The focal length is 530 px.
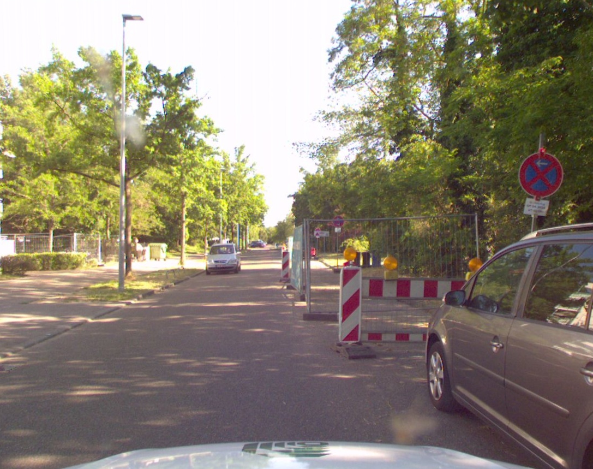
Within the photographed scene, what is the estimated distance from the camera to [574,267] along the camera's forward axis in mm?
3028

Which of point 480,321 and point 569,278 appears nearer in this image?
point 569,278

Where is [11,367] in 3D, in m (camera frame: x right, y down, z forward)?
(-3.78, 1.72, 6.81)

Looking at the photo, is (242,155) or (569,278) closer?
(569,278)

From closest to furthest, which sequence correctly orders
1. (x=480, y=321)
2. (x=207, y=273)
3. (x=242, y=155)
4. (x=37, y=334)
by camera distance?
1. (x=480, y=321)
2. (x=37, y=334)
3. (x=207, y=273)
4. (x=242, y=155)

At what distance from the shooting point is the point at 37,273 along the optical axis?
24.1m

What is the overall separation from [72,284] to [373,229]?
47.4ft

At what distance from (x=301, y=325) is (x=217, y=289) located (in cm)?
862

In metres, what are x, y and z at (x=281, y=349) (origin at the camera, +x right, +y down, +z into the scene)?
(-0.25, 1.63, 7.53)

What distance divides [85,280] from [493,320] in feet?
63.9

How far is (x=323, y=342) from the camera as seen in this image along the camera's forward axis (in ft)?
26.3

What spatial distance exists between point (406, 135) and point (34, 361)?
1671cm

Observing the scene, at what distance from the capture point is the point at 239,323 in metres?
9.89

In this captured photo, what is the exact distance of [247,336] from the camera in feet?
28.5

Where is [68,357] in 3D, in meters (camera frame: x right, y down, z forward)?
(-3.20, 1.69, 7.23)

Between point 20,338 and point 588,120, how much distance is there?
29.8 ft

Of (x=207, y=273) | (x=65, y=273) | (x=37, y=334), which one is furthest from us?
(x=207, y=273)

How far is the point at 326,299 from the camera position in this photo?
14277 mm

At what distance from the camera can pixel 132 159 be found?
69.4ft

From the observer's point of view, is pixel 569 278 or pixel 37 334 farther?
pixel 37 334

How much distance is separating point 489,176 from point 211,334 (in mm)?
7557

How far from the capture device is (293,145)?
2515 centimetres

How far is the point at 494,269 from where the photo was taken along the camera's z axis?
4.06 metres
